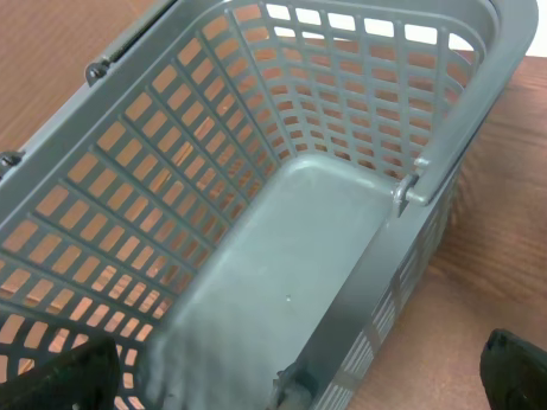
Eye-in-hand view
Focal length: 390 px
Q: How far is the fingertip position from the grey basket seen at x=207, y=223?
A: 38.5 cm
